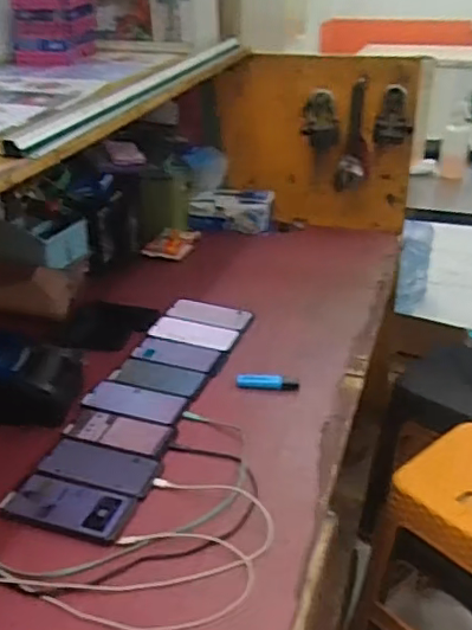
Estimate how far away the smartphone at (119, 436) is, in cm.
100.5
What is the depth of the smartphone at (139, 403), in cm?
107.6
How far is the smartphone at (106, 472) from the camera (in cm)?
93.7
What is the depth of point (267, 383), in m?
1.105
